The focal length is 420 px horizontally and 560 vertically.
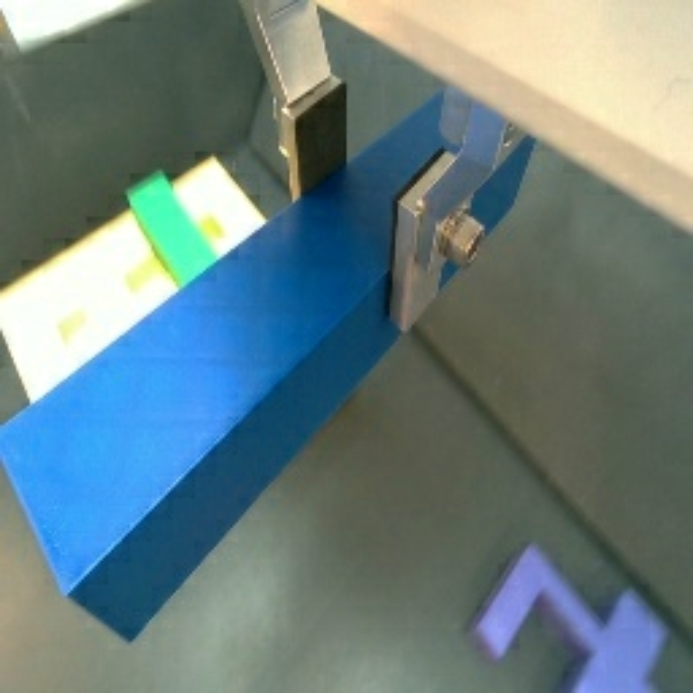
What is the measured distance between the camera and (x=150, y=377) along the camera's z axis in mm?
116

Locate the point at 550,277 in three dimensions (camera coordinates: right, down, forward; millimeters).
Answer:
(182, -44, 361)

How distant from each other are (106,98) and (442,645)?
488mm

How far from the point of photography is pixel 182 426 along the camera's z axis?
0.355 feet

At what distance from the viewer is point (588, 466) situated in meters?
0.352

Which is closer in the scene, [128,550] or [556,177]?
[128,550]

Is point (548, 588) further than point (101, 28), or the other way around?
point (101, 28)

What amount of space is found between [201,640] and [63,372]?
0.194m

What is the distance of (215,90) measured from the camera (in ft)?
1.628

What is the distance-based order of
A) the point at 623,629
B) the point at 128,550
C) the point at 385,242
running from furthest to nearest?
the point at 623,629 > the point at 385,242 > the point at 128,550

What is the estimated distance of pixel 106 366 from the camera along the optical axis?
118mm

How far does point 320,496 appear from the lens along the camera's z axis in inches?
14.21

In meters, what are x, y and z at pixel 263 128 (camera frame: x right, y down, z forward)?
(-0.094, -0.205, 0.528)

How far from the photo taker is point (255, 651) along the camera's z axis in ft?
1.014

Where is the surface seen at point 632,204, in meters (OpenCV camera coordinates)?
(0.229, -0.083, 0.327)

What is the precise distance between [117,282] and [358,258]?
12.54 inches

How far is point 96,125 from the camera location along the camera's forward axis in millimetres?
427

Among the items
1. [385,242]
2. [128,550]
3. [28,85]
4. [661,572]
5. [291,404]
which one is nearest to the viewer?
[128,550]

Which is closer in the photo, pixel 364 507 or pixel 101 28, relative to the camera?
pixel 364 507

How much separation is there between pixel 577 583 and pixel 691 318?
0.580ft

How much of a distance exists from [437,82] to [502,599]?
0.346m

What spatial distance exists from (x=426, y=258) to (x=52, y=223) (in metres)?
0.451

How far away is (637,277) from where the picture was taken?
1.074ft
